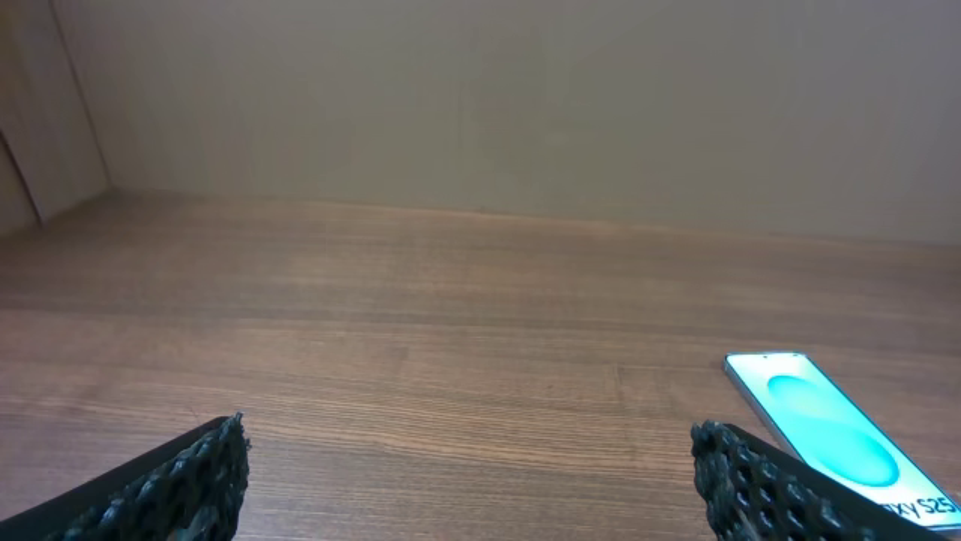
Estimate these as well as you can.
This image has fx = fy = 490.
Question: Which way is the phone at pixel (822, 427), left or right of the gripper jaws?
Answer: Relative to the gripper, the phone at pixel (822, 427) is on the right.

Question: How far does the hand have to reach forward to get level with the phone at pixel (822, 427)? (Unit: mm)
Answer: Counting only the direction the gripper points, the phone at pixel (822, 427) is ahead of the jaw tips by 174 mm.

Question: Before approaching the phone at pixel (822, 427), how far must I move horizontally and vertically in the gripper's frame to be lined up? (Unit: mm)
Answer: To center the phone at pixel (822, 427) on the tool axis, the gripper moves 229 mm right and 164 mm down.

